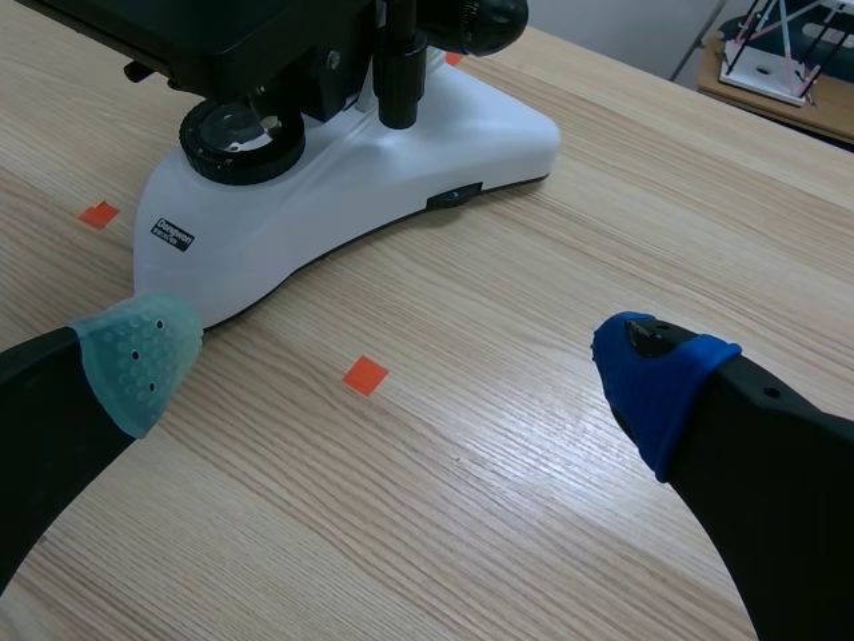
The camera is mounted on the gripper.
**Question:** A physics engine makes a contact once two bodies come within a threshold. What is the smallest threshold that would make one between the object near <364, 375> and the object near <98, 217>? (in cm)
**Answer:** 19.8

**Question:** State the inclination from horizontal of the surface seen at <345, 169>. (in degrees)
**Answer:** 39

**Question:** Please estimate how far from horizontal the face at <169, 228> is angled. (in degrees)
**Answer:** 22

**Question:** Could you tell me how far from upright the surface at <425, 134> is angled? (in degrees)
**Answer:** 71

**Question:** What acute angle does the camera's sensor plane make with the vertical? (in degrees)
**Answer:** 60

